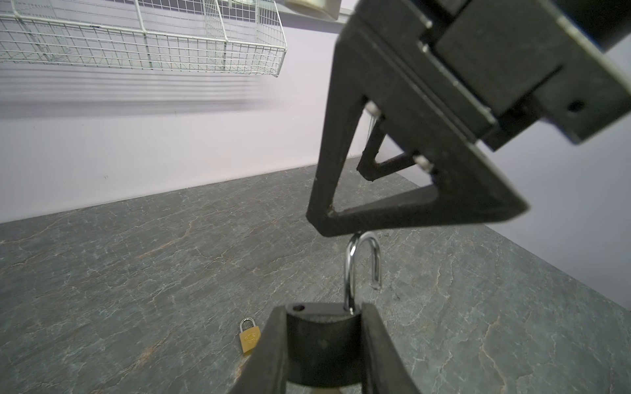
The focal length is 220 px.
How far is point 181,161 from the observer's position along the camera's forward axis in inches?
21.74

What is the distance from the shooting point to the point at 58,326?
0.914 ft

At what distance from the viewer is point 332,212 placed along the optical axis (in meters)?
0.101

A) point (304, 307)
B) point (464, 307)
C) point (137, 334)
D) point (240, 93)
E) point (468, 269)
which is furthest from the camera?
point (240, 93)

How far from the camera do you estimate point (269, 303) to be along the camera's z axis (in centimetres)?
32.9

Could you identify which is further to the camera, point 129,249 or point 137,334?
point 129,249

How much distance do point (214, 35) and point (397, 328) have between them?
0.604 metres

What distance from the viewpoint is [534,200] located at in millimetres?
488

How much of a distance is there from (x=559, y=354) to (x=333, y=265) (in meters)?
0.335

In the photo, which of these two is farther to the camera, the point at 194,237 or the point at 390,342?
the point at 194,237

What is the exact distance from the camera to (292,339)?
0.245ft

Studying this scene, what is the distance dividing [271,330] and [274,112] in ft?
2.052

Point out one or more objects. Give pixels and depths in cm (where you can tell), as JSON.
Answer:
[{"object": "dark padlock", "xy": [322, 344], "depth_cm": 7.2}, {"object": "shackle", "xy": [348, 273]}]

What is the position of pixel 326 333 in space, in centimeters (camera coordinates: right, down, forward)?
(0.2, 4.5, 7.6)

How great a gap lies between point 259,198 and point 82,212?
346mm

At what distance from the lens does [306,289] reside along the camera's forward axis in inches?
13.94

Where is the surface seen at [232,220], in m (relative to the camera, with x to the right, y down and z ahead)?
(-0.185, 0.052, 0.470)

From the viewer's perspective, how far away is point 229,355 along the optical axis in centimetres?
27.0
